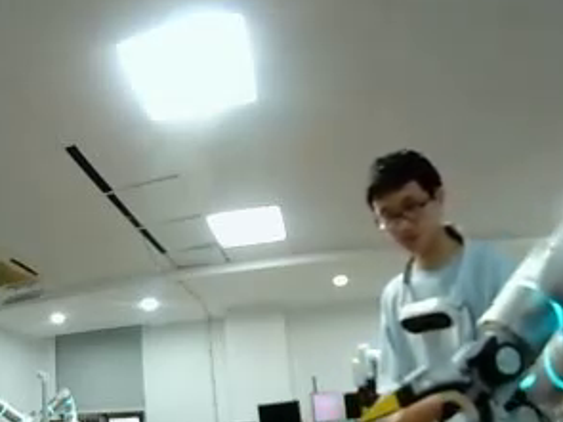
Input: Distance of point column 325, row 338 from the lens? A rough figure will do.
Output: 4.8 metres
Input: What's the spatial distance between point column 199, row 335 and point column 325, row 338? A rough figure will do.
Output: 1.6 metres
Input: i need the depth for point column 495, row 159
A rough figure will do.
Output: 2.8 metres
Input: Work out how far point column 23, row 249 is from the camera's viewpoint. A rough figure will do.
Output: 3.1 metres
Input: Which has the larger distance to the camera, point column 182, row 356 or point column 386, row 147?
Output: point column 182, row 356
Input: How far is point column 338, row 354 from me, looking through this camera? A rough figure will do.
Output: 4.7 metres
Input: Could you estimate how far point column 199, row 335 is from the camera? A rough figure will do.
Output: 5.0 metres
